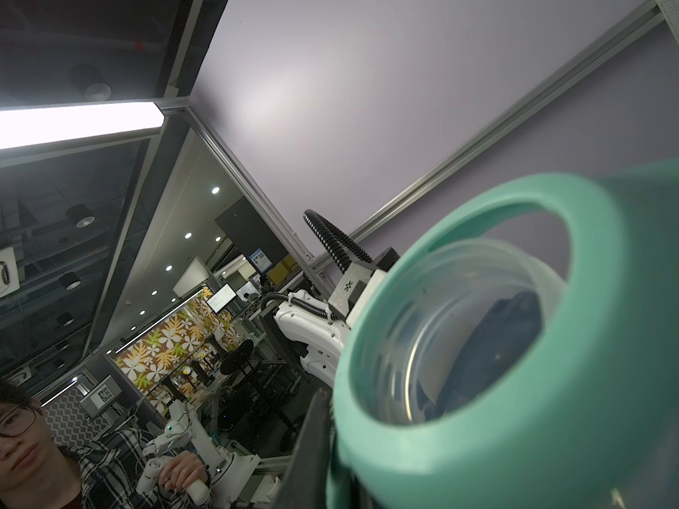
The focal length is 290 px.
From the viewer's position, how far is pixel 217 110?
76.1cm

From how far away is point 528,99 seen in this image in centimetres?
44.8

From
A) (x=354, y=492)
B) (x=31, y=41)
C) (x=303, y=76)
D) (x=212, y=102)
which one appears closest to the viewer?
(x=354, y=492)

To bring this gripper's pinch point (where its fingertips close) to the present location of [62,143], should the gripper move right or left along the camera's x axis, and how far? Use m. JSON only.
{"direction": "left", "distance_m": 0.572}

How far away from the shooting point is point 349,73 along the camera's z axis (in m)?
0.575

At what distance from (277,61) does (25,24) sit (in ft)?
6.543

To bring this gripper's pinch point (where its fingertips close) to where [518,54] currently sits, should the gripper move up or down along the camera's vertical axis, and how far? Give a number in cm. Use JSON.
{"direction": "up", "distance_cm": 34.8}

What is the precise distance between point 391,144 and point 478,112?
0.547 feet

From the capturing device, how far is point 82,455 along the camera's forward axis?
784 mm

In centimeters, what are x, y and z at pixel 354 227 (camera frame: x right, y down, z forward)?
(3.9, -6.4, 72.3)

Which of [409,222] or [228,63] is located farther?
[228,63]

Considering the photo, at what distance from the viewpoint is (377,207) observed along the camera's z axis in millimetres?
671

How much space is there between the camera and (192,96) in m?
0.780

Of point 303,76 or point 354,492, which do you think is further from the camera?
point 303,76

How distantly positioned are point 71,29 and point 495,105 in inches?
96.57

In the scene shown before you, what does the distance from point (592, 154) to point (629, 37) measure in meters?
0.143

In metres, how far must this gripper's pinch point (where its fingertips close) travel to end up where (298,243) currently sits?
0.739

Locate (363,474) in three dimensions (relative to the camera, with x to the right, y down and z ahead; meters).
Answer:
(0.005, 0.046, 0.066)

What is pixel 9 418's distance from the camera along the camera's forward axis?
650mm

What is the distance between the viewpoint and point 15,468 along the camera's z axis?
0.643m

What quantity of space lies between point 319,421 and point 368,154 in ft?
1.996

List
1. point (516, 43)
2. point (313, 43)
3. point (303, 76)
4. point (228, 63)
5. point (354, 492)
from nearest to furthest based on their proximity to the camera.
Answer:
point (354, 492) < point (516, 43) < point (313, 43) < point (303, 76) < point (228, 63)

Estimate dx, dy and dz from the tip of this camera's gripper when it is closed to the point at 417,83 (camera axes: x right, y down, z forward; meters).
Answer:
(0.146, -0.348, 0.432)

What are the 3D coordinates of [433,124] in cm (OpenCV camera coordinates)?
(18.2, -23.6, 54.6)

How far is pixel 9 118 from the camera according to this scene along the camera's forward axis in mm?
531

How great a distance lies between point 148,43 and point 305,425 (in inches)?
109.64

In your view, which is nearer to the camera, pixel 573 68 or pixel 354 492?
pixel 354 492
